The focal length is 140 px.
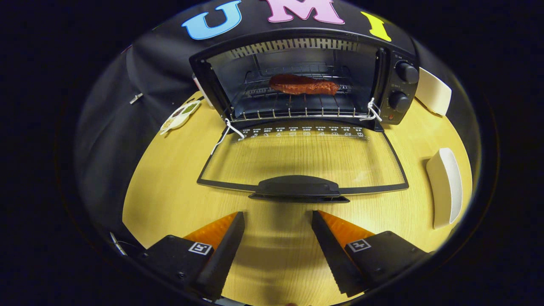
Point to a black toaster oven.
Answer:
[395, 81]

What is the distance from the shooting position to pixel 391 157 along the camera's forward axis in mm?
166

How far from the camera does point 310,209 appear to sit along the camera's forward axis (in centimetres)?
15.6

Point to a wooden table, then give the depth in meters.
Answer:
(170,191), 0.221 meters

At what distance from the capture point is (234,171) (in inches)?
8.41

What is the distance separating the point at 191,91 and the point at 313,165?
846 mm

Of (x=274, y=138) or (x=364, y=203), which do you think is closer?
(x=364, y=203)

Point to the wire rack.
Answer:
[297,108]

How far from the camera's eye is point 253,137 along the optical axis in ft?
0.807

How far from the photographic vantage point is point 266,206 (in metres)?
0.171

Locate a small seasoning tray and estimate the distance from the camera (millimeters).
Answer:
[180, 114], 393 millimeters

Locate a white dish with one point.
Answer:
(445,187)

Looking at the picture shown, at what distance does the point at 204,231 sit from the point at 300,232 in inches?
4.20

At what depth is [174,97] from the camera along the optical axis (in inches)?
23.78

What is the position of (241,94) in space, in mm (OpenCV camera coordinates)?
(-74, -159, 263)

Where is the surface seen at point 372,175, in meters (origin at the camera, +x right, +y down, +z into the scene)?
(0.133, 0.026, 0.159)

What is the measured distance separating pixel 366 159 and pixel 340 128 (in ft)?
0.247

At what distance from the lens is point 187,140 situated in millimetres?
307

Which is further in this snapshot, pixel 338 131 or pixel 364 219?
pixel 338 131

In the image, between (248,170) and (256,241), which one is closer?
(256,241)

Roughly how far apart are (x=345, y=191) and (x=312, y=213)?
0.050m

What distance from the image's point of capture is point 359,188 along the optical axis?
0.141m
